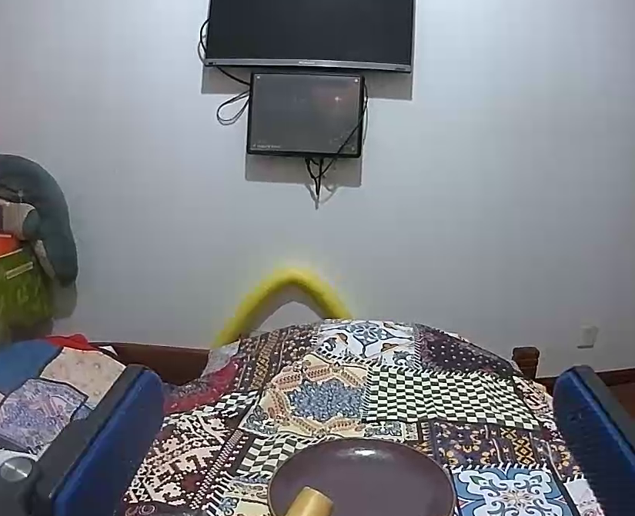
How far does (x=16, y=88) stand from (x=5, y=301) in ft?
2.862

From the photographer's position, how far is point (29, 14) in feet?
4.966

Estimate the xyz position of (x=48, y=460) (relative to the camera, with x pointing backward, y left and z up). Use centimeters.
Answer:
(-7.6, 5.3, -4.0)

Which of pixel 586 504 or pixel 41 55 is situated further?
pixel 41 55

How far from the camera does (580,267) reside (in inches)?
67.06

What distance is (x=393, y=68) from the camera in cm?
149.4

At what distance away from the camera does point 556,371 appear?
1809mm

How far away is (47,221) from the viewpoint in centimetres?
154.3

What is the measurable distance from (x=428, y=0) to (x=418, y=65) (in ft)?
0.857

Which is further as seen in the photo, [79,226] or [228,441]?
[79,226]

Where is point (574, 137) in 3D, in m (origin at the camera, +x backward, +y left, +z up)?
(-1.591, -0.986, 0.462)

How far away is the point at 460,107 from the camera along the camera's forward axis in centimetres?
158.2

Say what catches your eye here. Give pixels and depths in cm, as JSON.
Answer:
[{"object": "patchwork cloth", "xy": [329, 394], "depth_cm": 71.8}, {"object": "empty purple plate", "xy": [368, 482], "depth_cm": 48.4}]

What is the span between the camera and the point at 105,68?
61.47 inches

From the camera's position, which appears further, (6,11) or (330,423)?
(6,11)

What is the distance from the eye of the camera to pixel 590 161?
1.609m

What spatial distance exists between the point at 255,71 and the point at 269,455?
4.286 ft

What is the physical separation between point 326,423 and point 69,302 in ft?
4.928
